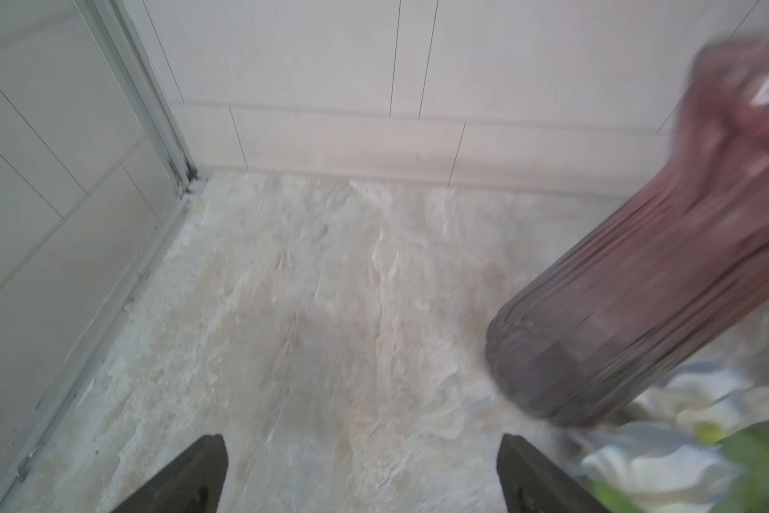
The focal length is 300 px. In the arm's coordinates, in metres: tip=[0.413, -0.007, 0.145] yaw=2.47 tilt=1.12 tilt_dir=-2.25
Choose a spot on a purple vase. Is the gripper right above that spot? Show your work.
Purple vase: pixel (638, 298)
Where the gripper would land: (359, 483)
Gap right in the picture ≈ 0.138 m
Gap up in the picture ≈ 0.064 m
Picture right, in the arm's axes = (cos(yaw), sin(yaw)) = (cos(2.47), sin(2.47)) = (-0.783, 0.622)
Picture up, in the arm's axes = (-sin(yaw), cos(yaw)) = (-0.622, -0.783)
Move = gap right × picture right + gap up × picture up = 0.138 × (-0.783, 0.622) + 0.064 × (-0.622, -0.783) = (-0.148, 0.036) m
New position = tip + move = (0.413, -0.007) + (-0.148, 0.036) = (0.265, 0.029) m
Length of the move = √((-0.148)² + 0.036²) = 0.152 m
Lined up (within 0.02 m)? 0.152 ≥ 0.02, so no
